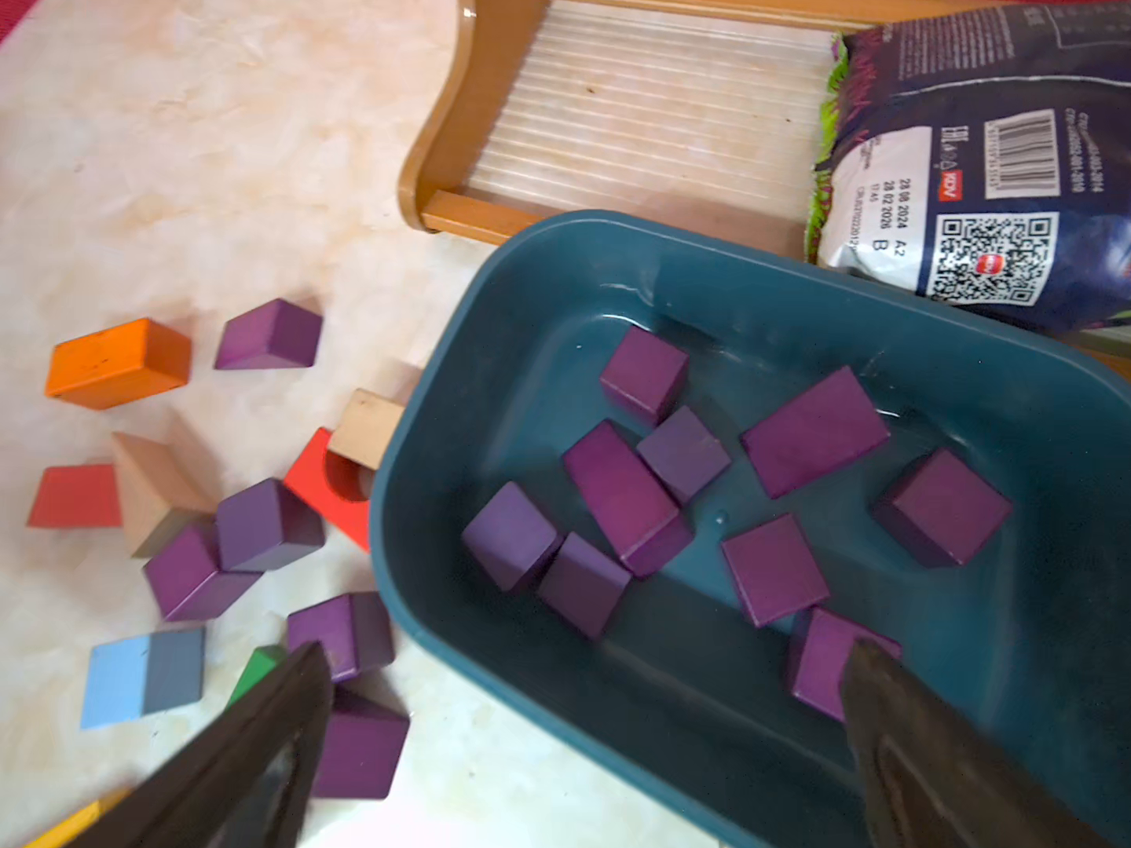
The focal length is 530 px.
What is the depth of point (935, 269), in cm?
18.1
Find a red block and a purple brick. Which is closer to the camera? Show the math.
Red block: pixel (76, 501), depth: about 27.3 cm
Purple brick: pixel (825, 429), depth: about 20.7 cm
Comparison: 20.7 < 27.3
Closer to the camera: purple brick
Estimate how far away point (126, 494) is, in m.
0.253
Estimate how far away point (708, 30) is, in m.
0.324
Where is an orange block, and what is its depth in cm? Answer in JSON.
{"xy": [123, 363], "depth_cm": 27.9}
